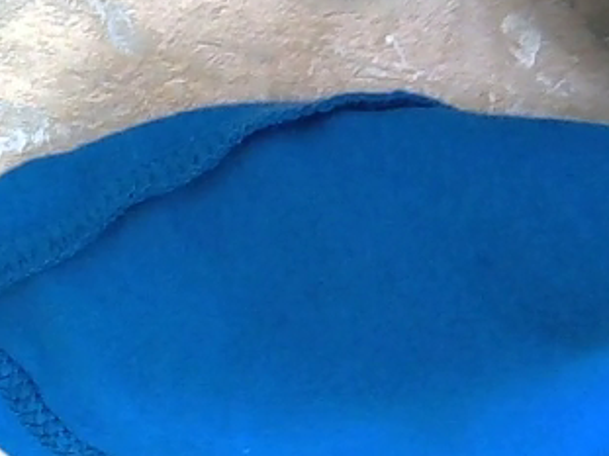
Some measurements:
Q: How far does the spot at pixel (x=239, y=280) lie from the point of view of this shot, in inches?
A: Around 4.9 inches
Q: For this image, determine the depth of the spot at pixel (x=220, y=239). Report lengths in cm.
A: Around 12.6 centimetres
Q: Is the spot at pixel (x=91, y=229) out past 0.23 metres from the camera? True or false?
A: False
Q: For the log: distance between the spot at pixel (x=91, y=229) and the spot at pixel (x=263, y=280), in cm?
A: Around 2.8 centimetres
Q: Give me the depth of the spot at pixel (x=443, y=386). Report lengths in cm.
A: Around 12.1 centimetres
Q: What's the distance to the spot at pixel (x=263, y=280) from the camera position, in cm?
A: Around 12.3 centimetres
